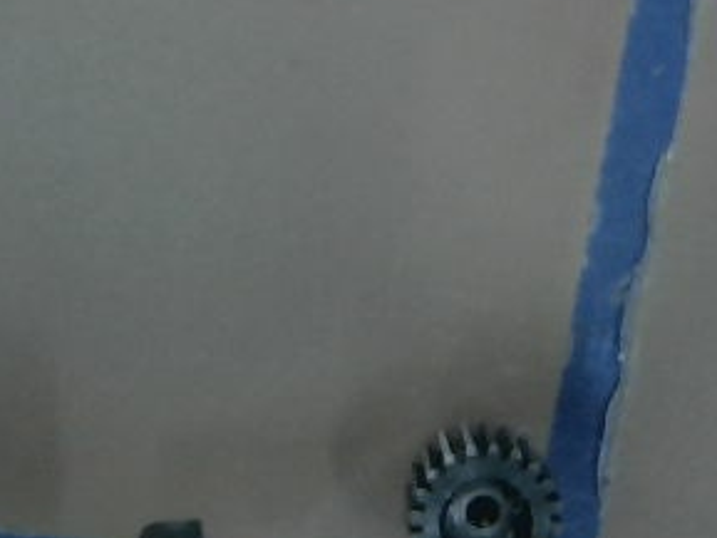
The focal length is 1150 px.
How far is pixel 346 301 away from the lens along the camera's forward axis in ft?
0.559

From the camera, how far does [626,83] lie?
0.543ft

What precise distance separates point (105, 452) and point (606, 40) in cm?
9.5

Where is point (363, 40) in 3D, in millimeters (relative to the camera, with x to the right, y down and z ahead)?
(1, -33, 164)

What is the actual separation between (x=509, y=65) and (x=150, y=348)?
0.066 meters

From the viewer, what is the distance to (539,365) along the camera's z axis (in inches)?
6.80

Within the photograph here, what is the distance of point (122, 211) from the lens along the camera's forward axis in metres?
0.167

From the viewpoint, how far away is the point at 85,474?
17.4 cm

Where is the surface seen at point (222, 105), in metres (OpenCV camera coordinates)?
(-0.020, -0.024, 0.165)

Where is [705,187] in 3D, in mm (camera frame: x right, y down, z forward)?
(52, -12, 169)

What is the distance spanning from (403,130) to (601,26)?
33 millimetres

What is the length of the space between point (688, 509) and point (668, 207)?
4.6 cm

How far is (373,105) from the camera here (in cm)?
16.5

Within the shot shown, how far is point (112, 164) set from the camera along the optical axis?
166 millimetres

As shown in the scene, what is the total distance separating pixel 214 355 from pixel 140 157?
31 mm

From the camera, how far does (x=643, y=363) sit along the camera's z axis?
0.567 ft

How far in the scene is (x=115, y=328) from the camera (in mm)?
170

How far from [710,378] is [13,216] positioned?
0.345 feet
